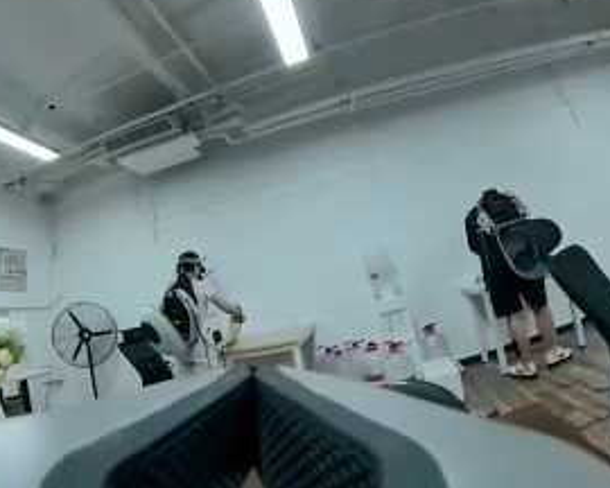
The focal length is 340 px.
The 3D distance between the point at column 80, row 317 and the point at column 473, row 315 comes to 402 centimeters.
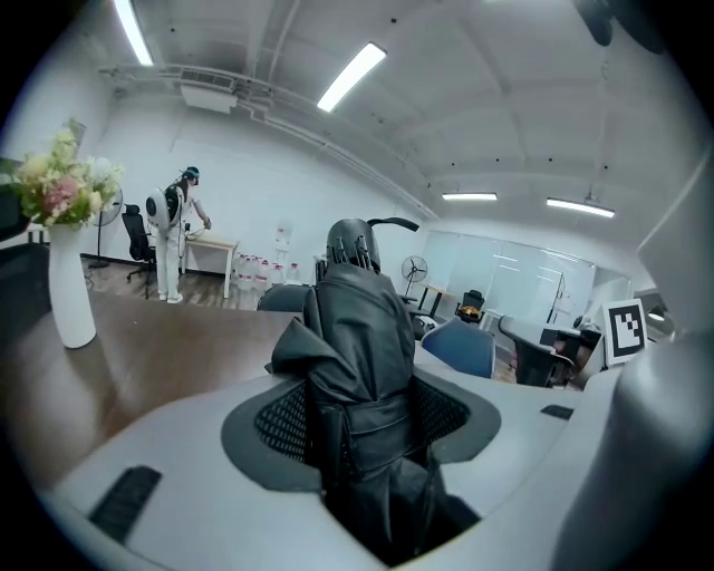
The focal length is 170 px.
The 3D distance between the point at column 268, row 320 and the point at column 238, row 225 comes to 270 centimeters.
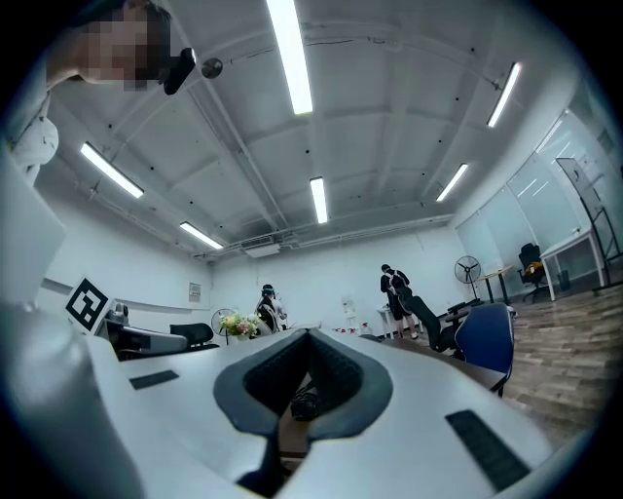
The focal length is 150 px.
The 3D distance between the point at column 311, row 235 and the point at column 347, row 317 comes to 226 centimeters.
